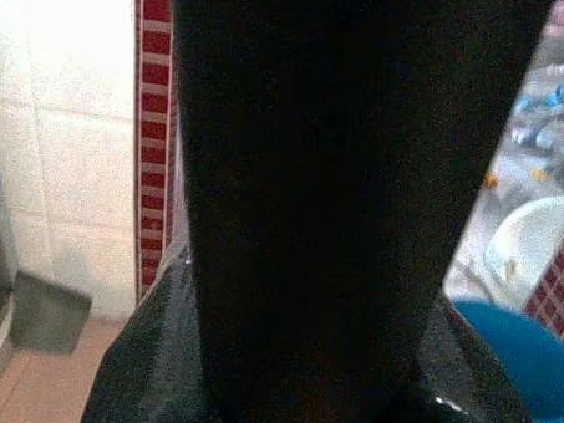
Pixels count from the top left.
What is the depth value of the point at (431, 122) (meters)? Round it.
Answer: Its depth is about 0.05 meters.
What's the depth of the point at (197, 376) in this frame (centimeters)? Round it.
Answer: 6 centimeters.
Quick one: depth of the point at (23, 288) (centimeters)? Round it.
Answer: Roughly 104 centimeters.
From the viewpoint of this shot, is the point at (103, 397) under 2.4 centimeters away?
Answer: no
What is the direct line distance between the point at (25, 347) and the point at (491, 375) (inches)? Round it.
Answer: 44 inches
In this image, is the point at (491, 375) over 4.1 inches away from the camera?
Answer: no
